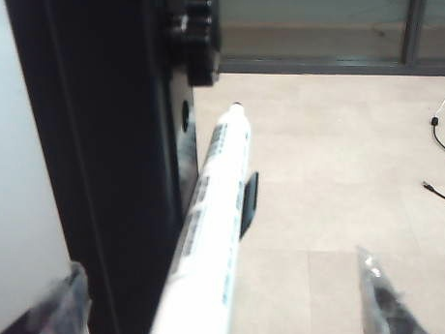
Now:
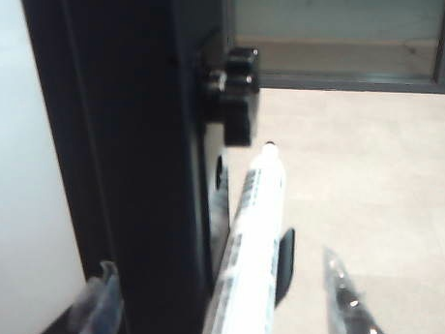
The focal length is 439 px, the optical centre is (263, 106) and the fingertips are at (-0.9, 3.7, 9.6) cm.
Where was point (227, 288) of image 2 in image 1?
[195, 218]
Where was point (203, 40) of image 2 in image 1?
out of view
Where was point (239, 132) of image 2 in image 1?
[201, 70]
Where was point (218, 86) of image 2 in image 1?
[180, 28]
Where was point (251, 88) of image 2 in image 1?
[211, 29]
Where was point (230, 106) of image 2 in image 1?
[192, 46]
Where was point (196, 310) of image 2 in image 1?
[168, 240]
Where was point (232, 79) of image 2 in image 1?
[193, 20]
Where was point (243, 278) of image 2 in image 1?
[210, 210]
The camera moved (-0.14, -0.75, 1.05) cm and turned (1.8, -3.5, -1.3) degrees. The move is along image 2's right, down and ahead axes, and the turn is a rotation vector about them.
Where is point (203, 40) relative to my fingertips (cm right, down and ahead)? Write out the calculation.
Match in image 1: out of view, so can't triangulate
Depth by eye ~ 8.8 cm
Right of the camera = (x - centre x) * depth / focal length = (203 - 263) * 8.8 / 439 = -1.2 cm
Down from the camera = (y - centre y) * depth / focal length = (40 - 106) * 8.8 / 439 = -1.3 cm
From the fingertips = (right, down, depth) - fingertips = (-1.2, -1.3, 8.8) - (-0.9, 3.7, 9.6) = (-0.3, -5.0, -0.8) cm
Between the fingers? no
